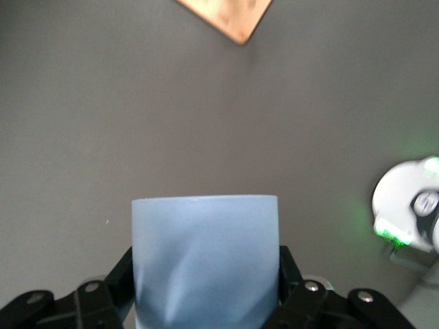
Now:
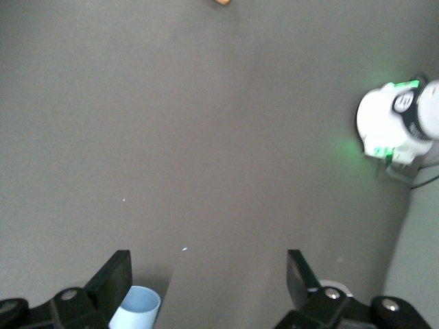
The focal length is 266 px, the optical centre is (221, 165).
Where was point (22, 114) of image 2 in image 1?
[31, 138]
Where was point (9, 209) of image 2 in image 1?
[16, 213]
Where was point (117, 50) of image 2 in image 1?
[117, 87]
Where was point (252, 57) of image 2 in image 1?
[261, 106]
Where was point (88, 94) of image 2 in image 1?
[86, 127]
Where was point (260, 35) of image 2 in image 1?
[278, 81]
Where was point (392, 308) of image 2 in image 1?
on the gripper
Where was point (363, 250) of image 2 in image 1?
hidden
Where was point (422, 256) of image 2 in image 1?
out of view
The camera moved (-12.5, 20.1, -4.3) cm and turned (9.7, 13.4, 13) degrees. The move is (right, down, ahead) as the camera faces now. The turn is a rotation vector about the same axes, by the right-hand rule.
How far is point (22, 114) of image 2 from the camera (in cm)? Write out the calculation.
Same point in image 1: (31, 138)
Lens distortion: small
With the camera's turn undone = (31, 138) rotated by (-9.7, -13.4, -13) degrees = (-83, 245)
Shift in y = 245 - 114 = 131 px
Pixels from centre = 245 - 165 = 80 px
Depth = (focal length * move down - pixels from centre * move ahead) / shift = (266 * 20.1 - 80 * (-4.3)) / 131 = (5346.6 - (-344)) / 131 = 5690.6 / 131 = 43.4 cm
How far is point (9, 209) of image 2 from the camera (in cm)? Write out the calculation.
Same point in image 1: (16, 213)
Lens distortion: small
With the camera's turn undone = (16, 213) rotated by (-9.7, -13.4, -13) degrees = (-100, 352)
Shift in y = 352 - 209 = 143 px
Pixels from centre = 352 - 165 = 187 px
Depth = (focal length * move down - pixels from centre * move ahead) / shift = (266 * 20.1 - 187 * (-4.3)) / 143 = (5346.6 - (-804.1)) / 143 = 6150.7 / 143 = 43.0 cm
